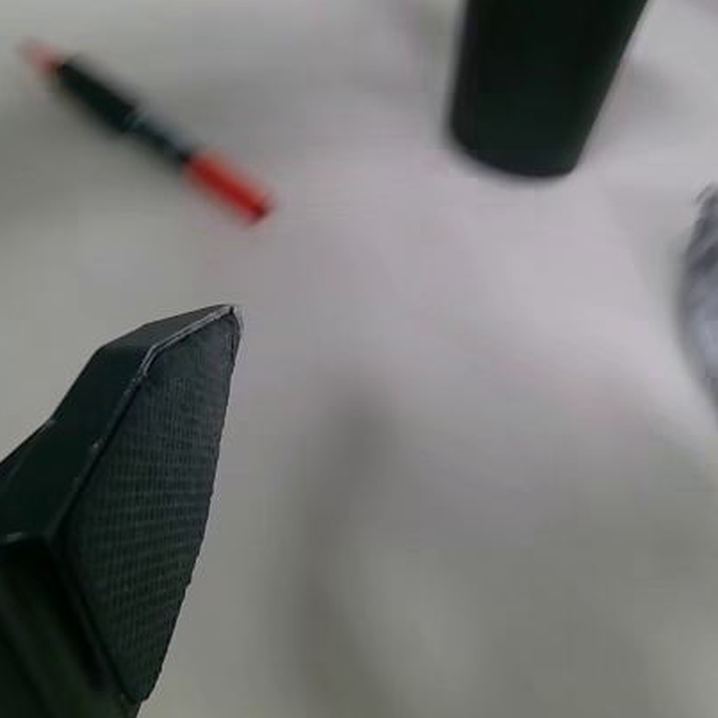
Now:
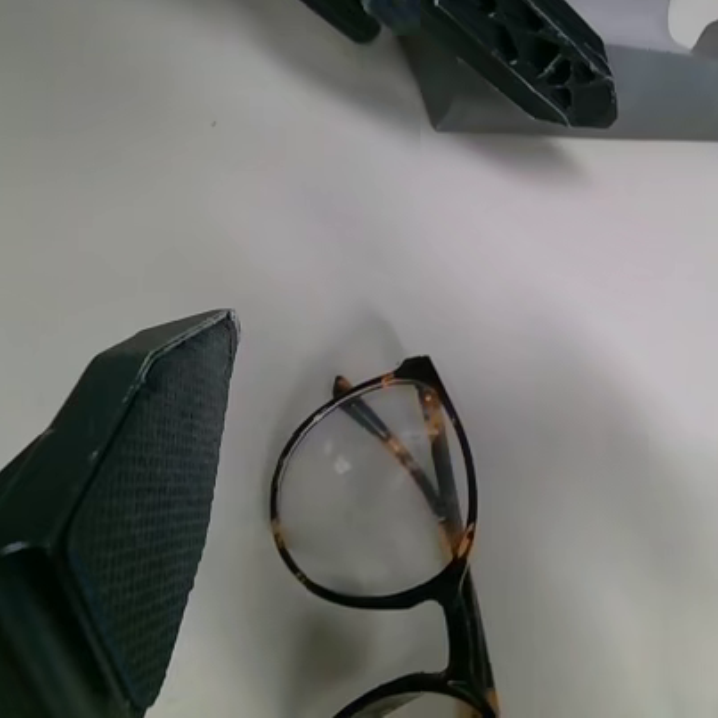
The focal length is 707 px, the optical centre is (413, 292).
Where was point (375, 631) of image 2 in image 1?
out of view
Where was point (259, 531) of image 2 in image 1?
out of view
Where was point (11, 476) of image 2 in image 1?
on the gripper
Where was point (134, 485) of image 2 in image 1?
on the gripper
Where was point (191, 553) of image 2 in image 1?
on the gripper
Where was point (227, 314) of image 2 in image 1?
on the gripper
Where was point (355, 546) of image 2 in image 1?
out of view
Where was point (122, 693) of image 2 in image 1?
on the gripper
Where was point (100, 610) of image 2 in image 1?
on the gripper
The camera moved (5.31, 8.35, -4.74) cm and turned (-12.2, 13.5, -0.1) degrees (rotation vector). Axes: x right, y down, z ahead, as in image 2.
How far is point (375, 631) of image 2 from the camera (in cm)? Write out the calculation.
Match in image 1: out of view, so can't triangulate
Depth by eye ≈ 14.9 cm
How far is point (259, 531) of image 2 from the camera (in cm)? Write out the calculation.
Match in image 1: out of view, so can't triangulate
Depth by eye ≈ 15.4 cm
